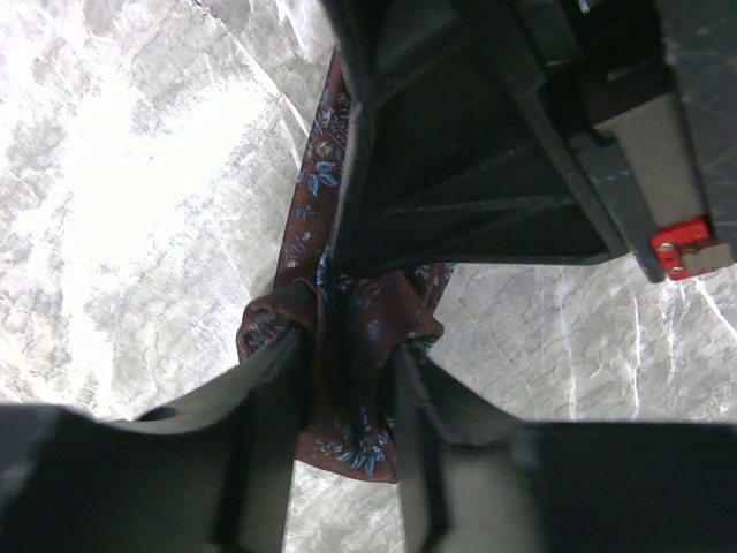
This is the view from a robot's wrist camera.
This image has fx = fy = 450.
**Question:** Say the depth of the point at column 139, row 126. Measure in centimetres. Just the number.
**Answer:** 14.1

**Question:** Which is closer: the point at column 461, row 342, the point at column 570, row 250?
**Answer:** point at column 570, row 250

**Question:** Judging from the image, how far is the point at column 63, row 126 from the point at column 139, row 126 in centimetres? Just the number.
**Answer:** 2.3

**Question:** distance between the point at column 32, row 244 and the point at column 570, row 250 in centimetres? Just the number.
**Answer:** 16.8

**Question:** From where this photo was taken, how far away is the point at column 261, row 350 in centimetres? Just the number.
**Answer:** 11.5

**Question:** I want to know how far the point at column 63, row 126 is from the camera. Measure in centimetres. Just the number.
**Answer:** 14.0

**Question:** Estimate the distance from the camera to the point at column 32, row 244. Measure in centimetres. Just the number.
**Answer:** 15.2

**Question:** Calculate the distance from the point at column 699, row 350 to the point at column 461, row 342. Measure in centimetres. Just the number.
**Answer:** 10.6

